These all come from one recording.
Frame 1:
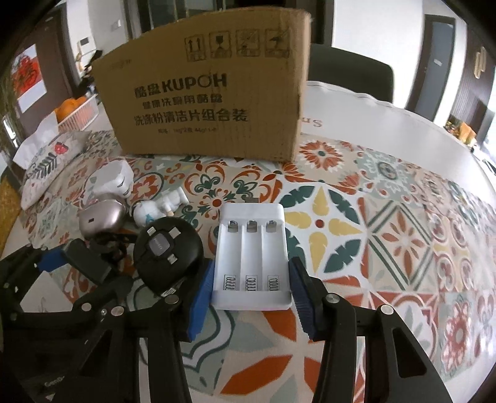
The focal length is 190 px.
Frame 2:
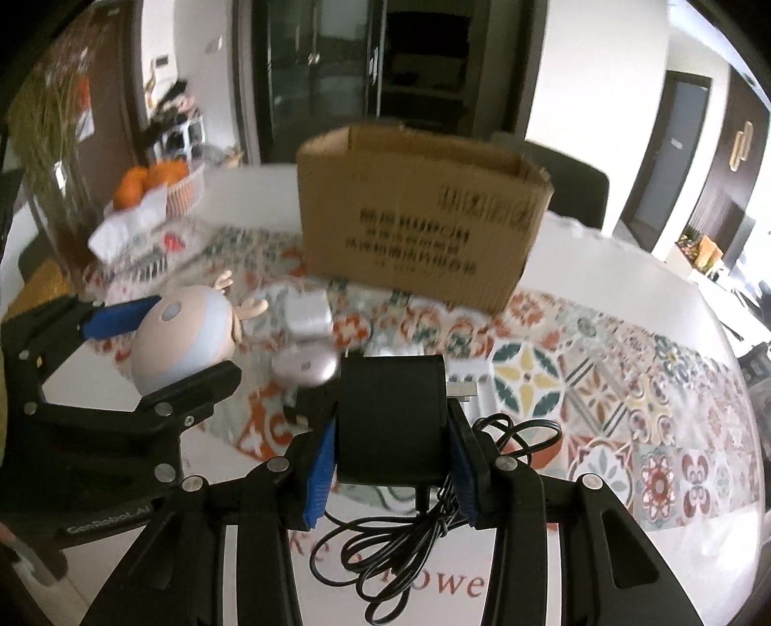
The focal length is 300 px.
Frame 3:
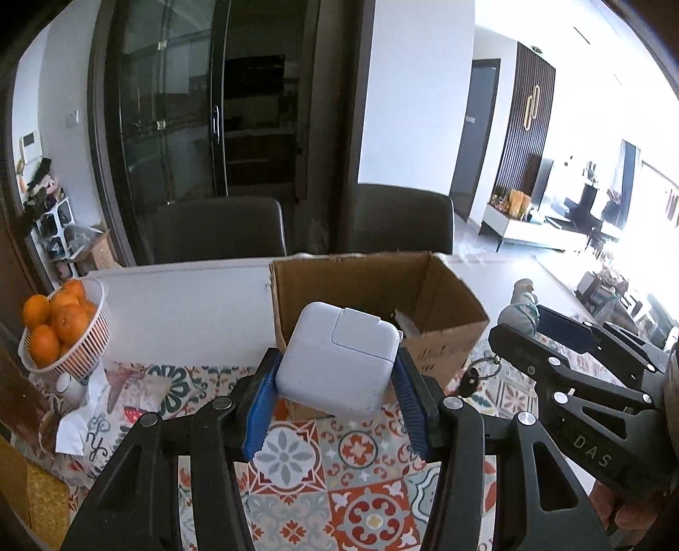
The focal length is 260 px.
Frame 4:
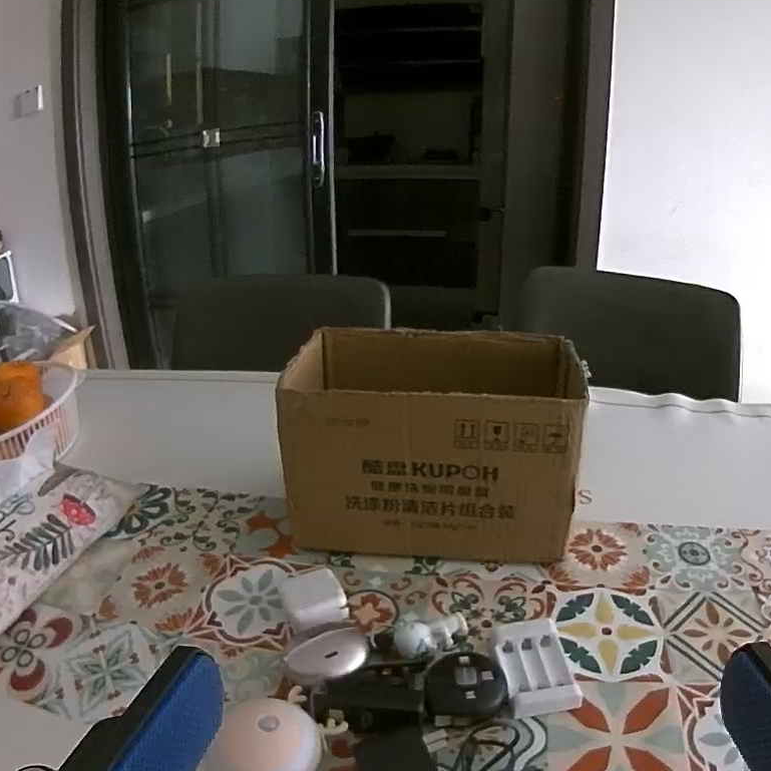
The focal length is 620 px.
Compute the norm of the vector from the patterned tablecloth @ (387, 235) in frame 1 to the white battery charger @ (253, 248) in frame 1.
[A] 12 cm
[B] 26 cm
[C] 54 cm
A
